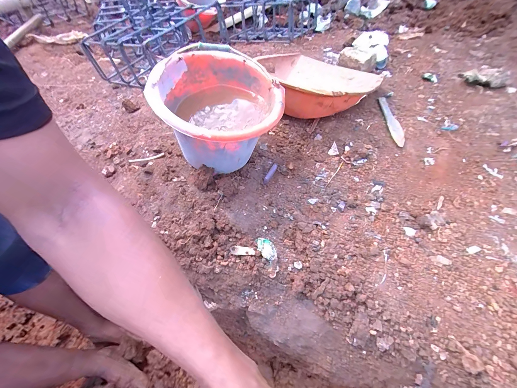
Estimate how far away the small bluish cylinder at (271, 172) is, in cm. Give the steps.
Endpoints: (277, 163), (263, 184)
True size ≈ 6.4 cm
Size in the image = √((277 - 263)² + (184 - 163)²) = 25 px
Focal length ≈ 240 px
Depth = focal length · true size / size in the image = 240 · 6.4 / 25 = 61.4 cm
